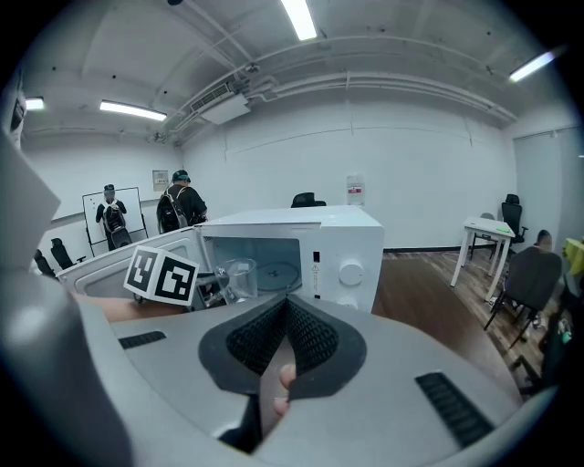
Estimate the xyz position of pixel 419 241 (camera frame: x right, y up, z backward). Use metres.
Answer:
(2.218, -0.192, -1.865)

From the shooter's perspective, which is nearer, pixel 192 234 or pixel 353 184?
pixel 192 234

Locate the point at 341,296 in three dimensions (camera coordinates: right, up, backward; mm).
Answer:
(91, -117, -221)

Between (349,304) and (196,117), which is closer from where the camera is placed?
(349,304)

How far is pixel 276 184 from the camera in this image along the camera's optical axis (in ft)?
8.12

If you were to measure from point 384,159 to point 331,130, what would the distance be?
95.7 centimetres

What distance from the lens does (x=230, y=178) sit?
9.132 feet

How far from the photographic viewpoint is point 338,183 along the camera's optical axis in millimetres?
2110

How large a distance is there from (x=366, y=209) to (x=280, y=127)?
208.3 centimetres

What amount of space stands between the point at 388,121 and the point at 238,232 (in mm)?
2721

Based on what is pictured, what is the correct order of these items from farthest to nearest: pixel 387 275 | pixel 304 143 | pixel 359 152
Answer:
pixel 304 143, pixel 359 152, pixel 387 275

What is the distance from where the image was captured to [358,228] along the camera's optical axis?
18.9cm

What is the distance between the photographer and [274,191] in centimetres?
251.5

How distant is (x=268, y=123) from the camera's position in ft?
7.29

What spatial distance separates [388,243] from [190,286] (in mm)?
2635

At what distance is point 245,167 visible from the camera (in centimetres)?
260.4

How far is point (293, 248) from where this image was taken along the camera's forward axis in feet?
1.77

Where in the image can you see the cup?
[239, 278]

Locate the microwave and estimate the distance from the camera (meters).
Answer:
(310, 242), 0.249 meters
